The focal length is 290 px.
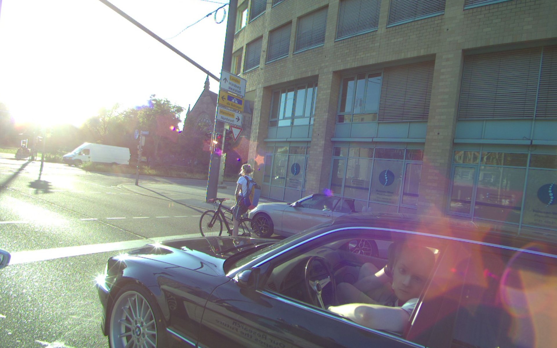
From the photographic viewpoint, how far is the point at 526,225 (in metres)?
9.91

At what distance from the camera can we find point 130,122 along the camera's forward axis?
6273 cm

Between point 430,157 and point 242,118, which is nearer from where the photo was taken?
point 430,157

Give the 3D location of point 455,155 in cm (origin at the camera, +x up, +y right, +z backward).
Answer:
(98, 688, -1122)

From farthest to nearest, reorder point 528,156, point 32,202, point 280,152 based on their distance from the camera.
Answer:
point 280,152 → point 528,156 → point 32,202

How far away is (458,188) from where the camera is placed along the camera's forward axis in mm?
11170

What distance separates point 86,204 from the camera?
9.14 metres

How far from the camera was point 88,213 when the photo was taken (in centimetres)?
764

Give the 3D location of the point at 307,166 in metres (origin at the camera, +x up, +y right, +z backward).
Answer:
(0.81, 1.58, -16.06)

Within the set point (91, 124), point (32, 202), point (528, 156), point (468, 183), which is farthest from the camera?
point (91, 124)

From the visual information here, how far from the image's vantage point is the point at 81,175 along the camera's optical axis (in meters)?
20.4

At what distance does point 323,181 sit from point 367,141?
284cm

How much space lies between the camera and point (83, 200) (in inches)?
388

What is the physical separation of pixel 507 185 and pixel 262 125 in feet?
42.4

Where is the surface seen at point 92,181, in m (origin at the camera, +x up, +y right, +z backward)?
(0.02, -11.77, -18.04)

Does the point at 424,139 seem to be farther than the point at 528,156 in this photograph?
Yes

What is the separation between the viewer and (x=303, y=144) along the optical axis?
16.3 metres

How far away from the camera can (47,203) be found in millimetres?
8388

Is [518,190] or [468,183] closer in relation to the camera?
[518,190]

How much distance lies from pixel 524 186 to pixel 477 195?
54.4 inches

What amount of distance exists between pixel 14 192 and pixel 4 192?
0.76 feet

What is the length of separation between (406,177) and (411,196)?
0.80m

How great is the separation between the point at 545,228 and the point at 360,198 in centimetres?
655
